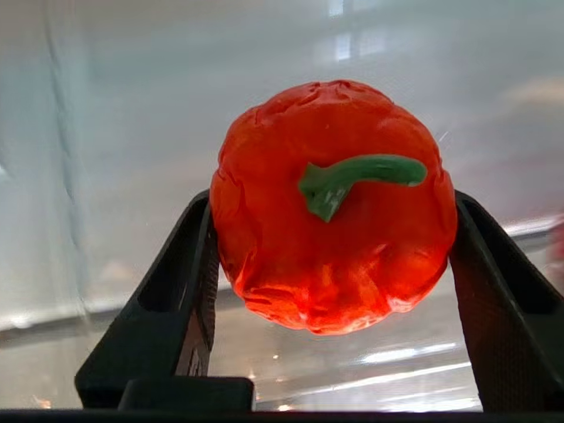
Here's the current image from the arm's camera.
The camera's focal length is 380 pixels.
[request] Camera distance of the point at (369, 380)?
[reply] about 21.2 centimeters
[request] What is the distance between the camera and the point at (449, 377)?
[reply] about 20.6 centimeters
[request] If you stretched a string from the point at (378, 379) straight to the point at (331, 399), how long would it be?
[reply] about 2.9 centimeters
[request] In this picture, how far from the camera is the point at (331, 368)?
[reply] about 21.4 centimeters
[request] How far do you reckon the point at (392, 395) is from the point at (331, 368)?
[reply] about 3.8 centimeters
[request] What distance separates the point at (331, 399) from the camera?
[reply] about 21.3 centimeters
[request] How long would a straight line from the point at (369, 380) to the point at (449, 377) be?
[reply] about 4.5 centimeters
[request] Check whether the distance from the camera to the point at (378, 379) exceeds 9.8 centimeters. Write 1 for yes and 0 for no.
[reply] 1
